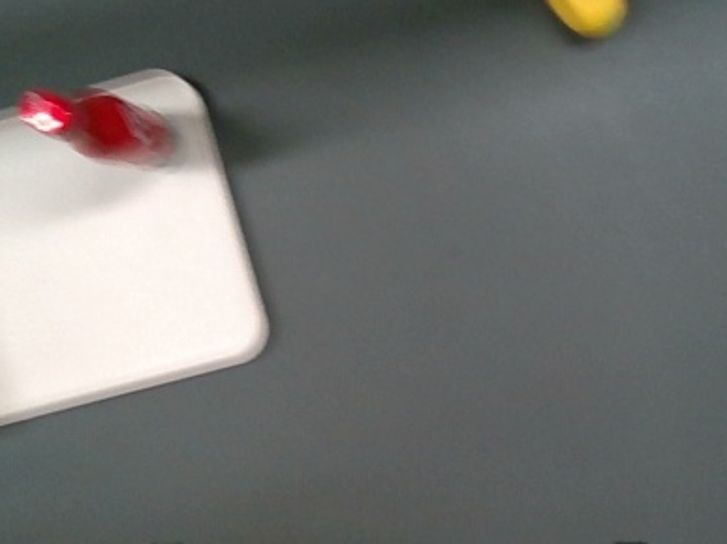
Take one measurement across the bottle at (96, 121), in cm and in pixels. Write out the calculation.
Actual span ≈ 4.9 cm
Edge pixels: (85, 155), (106, 93)
Span in pixels = √((106 - 85)² + (155 - 93)²) = 65 px
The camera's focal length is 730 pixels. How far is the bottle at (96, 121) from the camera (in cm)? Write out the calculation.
Distance = focal length × actual span / span in pixels = 730 × 4.9 / 65 = 55.0 cm
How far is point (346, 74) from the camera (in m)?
0.631
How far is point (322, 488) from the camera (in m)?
0.676
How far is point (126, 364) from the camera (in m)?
0.656
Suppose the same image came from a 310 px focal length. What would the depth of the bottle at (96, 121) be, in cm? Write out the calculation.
Distance = focal length × actual span / span in pixels = 310 × 4.9 / 65 = 23.4 cm
